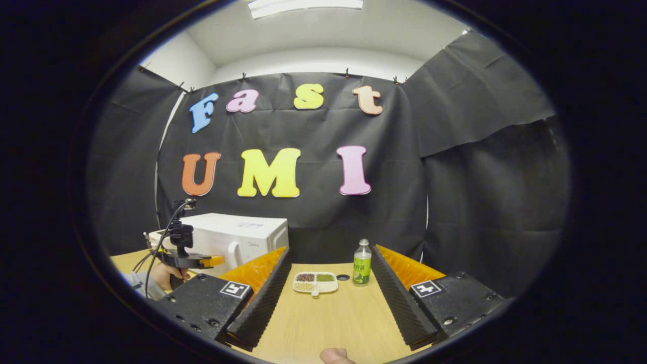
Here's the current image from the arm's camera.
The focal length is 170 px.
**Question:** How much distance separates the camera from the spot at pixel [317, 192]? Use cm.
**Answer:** 84 centimeters

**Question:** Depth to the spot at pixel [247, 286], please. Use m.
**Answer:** 0.07 meters

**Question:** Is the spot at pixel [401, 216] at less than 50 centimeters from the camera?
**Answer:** No

